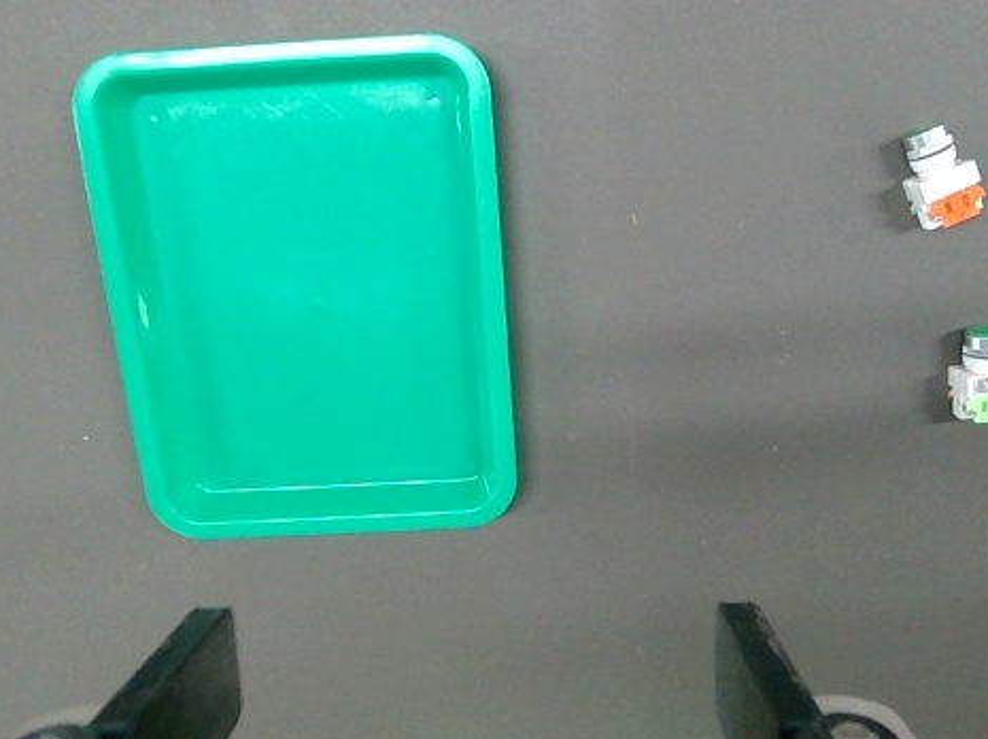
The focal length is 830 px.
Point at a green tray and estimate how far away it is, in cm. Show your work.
Position in the image: (296, 213)
Opposite edges: (278, 46), (311, 533)
Apparent size = sqrt((311 - 278)**2 + (533 - 46)**2) = 488 px
True size ~ 32.9 cm
Depth = focal length * true size / apparent size = 830 * 32.9 / 488 = 56.0 cm
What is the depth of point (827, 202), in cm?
55.2
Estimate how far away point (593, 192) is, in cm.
55.0
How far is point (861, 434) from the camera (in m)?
0.594
